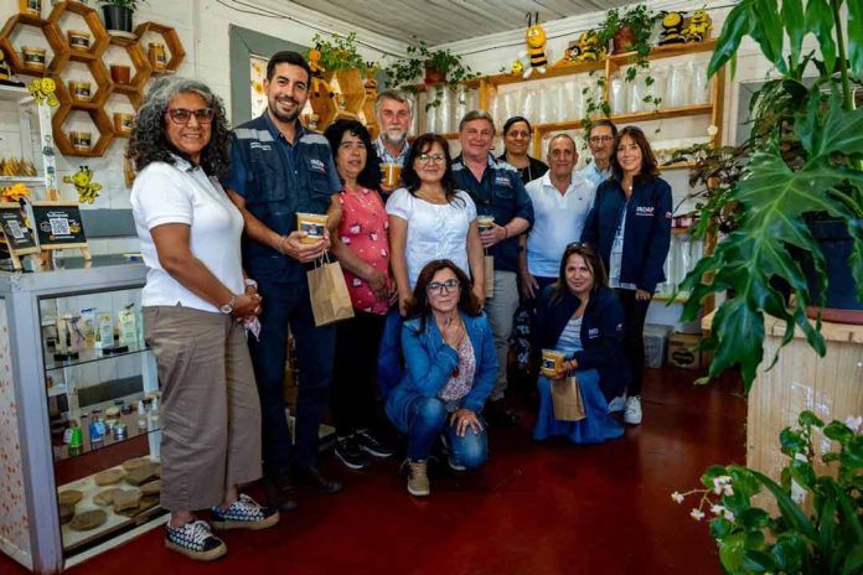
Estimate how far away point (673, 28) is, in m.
4.50
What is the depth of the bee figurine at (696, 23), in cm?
442.2
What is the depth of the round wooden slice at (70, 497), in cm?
234.8
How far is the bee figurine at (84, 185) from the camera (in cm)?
227.1
